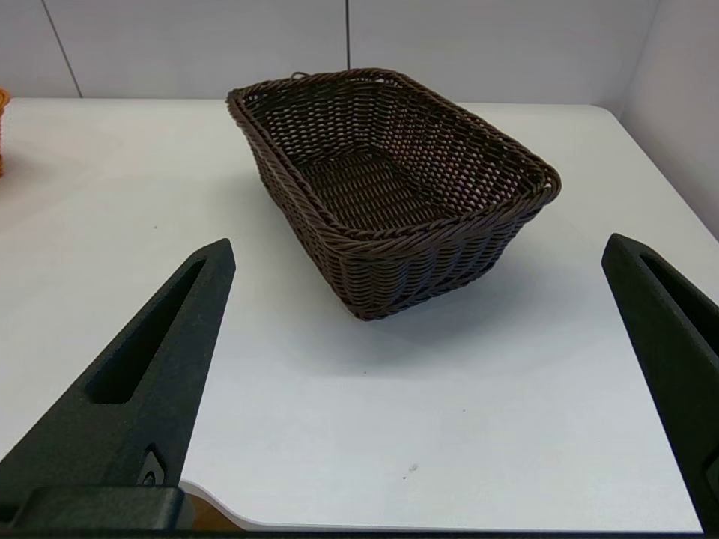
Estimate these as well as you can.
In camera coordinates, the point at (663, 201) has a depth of twenty-two inches.
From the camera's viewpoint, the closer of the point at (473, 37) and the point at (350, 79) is the point at (350, 79).
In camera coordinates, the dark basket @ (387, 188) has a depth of twenty-one inches.
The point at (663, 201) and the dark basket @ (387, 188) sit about twelve inches from each other.
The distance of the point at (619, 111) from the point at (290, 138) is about twenty-one inches.
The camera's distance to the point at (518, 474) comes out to twelve inches.
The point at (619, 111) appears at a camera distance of twenty-nine inches.
